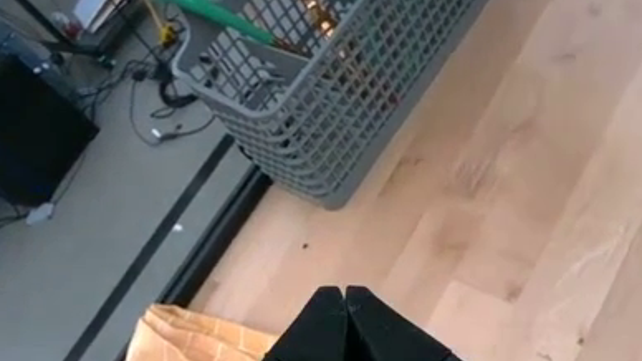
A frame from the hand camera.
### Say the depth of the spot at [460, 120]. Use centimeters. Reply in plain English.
The spot at [460, 120] has a depth from the camera of 47.0 centimeters.

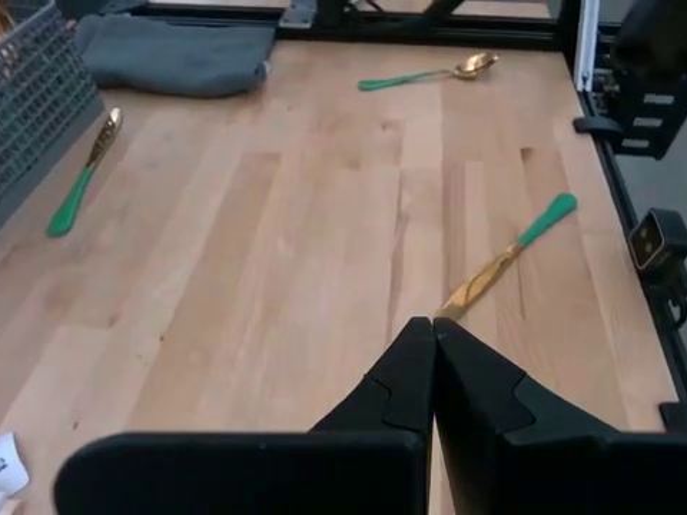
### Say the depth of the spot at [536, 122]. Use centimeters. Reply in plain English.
The spot at [536, 122] has a depth from the camera of 57.1 centimeters.

